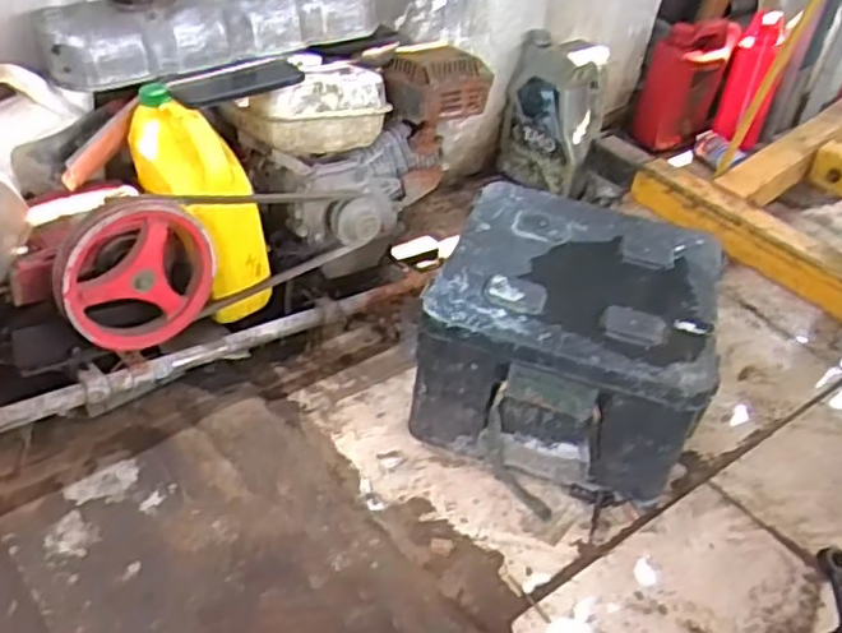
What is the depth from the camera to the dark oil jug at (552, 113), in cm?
160.1
